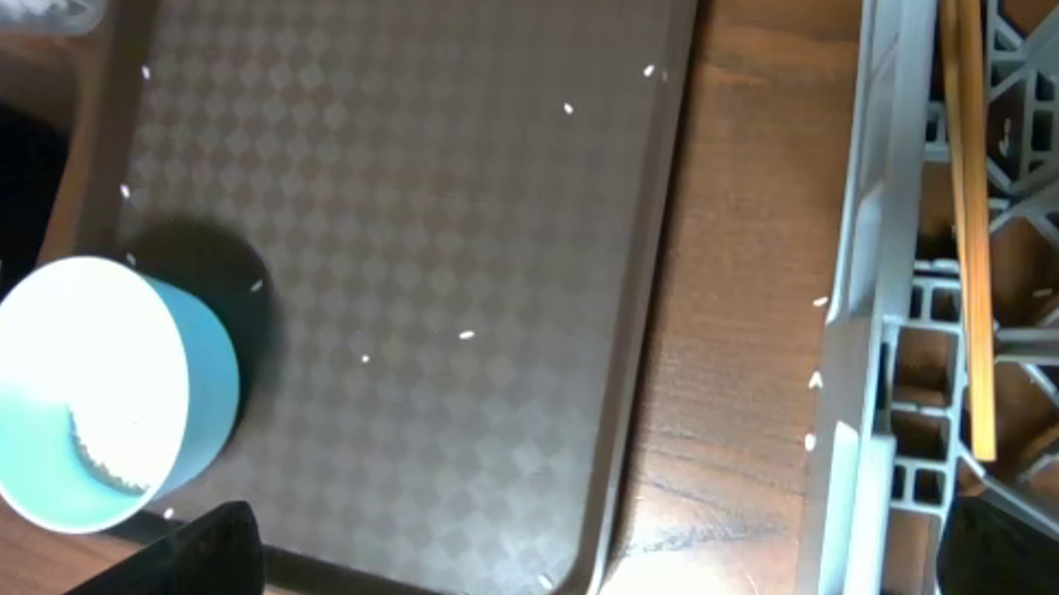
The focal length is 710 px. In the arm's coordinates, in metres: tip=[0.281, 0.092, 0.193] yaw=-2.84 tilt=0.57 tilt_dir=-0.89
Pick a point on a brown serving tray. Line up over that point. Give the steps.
Brown serving tray: at (416, 197)
Spot straight below the gripper: (722, 430)
Gap right in the picture ≈ -0.139 m
Gap up in the picture ≈ 0.103 m
Picture right, in the arm's axes = (cos(yaw), sin(yaw)) = (cos(-2.84), sin(-2.84)) = (-0.955, -0.297)
Picture up, in the arm's axes = (-sin(yaw), cos(yaw)) = (0.297, -0.955)
Move = gap right · picture right + gap up · picture up = -0.139 · (-0.955, -0.297) + 0.103 · (0.297, -0.955) = (0.163, -0.057) m
New position = tip + move = (0.281, 0.092) + (0.163, -0.057) = (0.444, 0.035) m
Distance to move = √(0.163² + (-0.057)²) = 0.173 m
Lined up already (within 0.02 m)? 0.173 ≥ 0.02, so no
